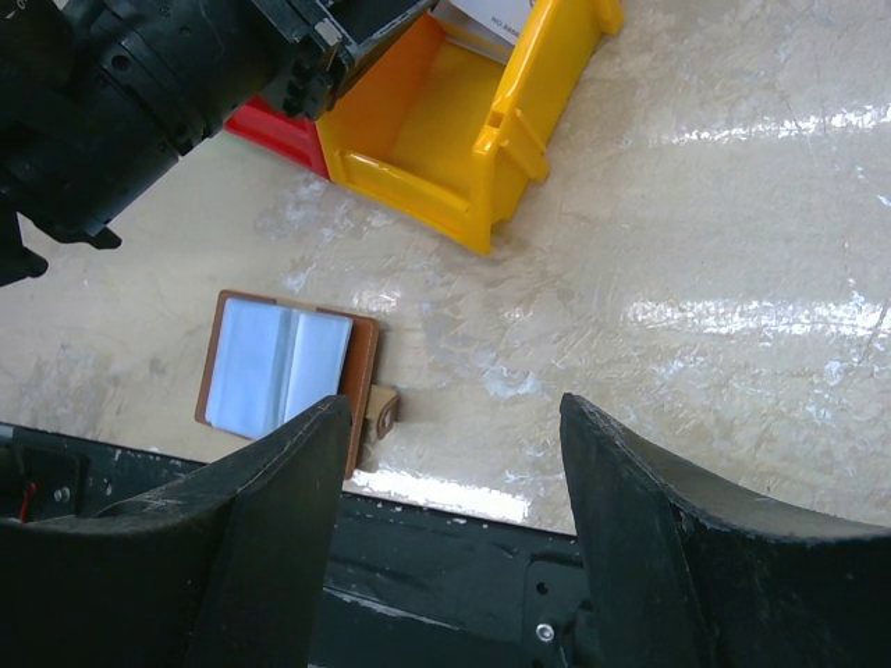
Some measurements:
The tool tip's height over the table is 6.4 inches.
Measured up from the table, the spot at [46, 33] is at 8.4 inches.
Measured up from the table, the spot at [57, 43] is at 8.2 inches.
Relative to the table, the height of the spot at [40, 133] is 7.9 inches.
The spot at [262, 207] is 0.0 inches above the table.
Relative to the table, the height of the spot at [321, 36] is 5.7 inches.
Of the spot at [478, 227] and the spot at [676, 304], the spot at [478, 227] is higher.
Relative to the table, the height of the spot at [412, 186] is 1.8 inches.
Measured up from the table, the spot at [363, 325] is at 0.8 inches.
